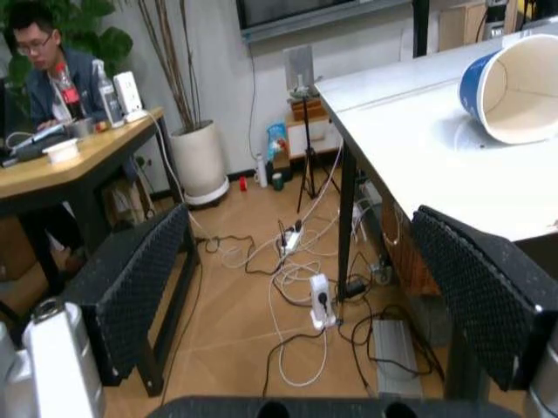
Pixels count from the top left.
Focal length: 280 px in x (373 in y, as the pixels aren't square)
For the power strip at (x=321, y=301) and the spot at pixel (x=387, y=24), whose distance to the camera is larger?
The spot at pixel (x=387, y=24).
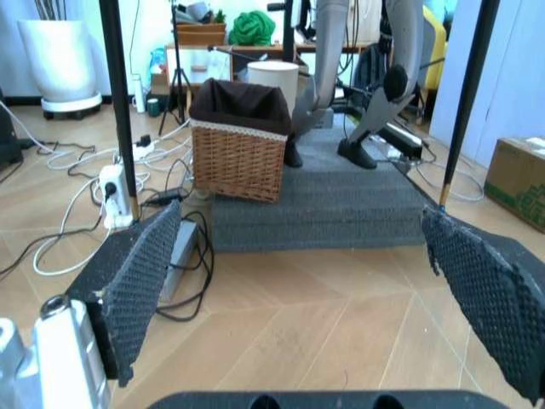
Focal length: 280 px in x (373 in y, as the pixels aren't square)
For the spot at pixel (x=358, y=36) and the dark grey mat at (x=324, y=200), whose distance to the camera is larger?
The spot at pixel (x=358, y=36).
